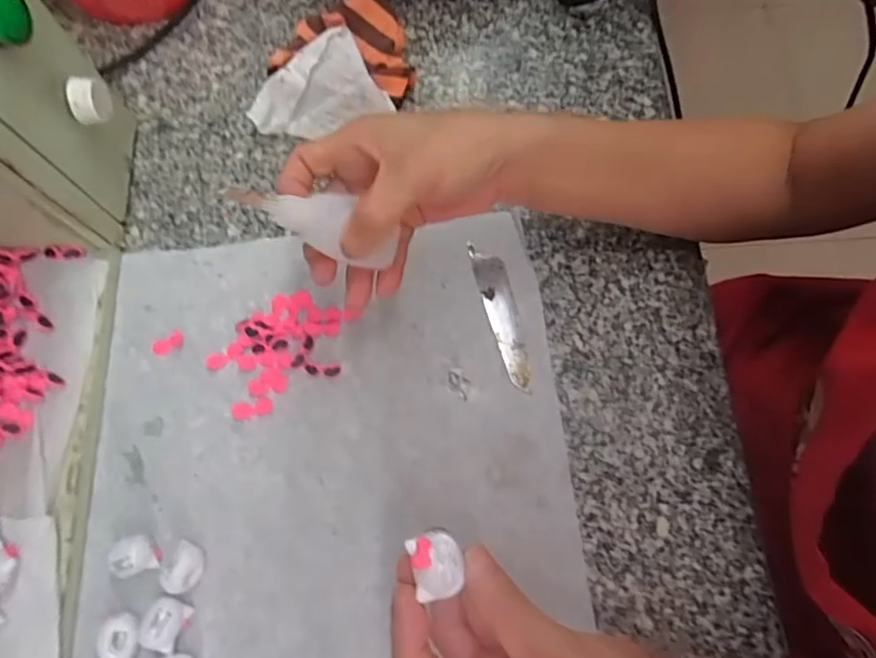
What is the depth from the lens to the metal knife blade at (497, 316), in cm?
37.9
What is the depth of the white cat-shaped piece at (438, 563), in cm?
23.5
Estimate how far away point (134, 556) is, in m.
0.319
